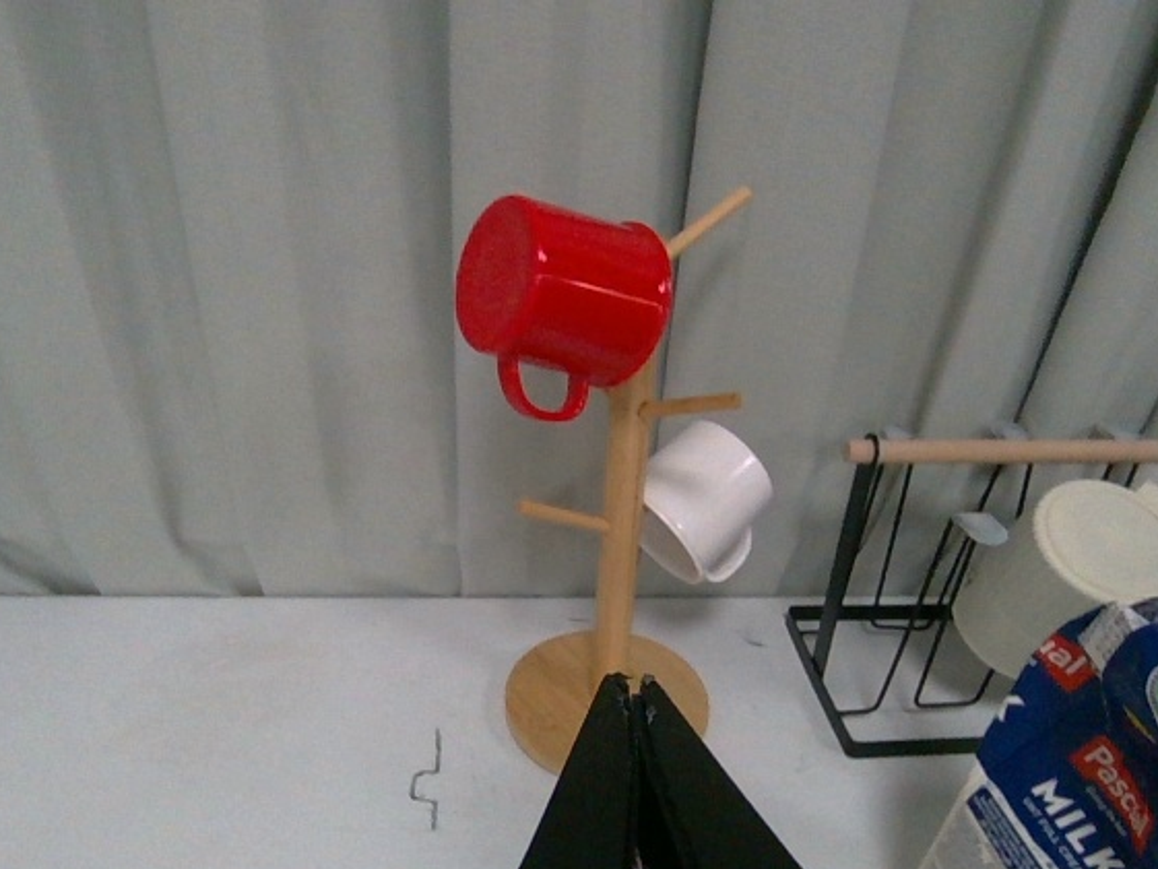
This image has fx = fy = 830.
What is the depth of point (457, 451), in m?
0.525
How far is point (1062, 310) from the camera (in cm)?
48.7
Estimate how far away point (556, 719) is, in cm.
49.5
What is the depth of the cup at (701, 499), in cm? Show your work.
True span ≈ 8.9 cm
Edges: (670, 573), (730, 432)
Span in pixels = sqrt((730 - 670)^2 + (573 - 432)^2) = 153 px
Depth = focal length * true span / span in pixels = 830 * 8.9 / 153 = 48.3 cm
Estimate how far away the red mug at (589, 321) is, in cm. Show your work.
True span ≈ 9.1 cm
Edges: (457, 291), (662, 338)
Span in pixels = sqrt((662 - 457)^2 + (338 - 291)^2) = 210 px
Depth = focal length * true span / span in pixels = 830 * 9.1 / 210 = 36.0 cm
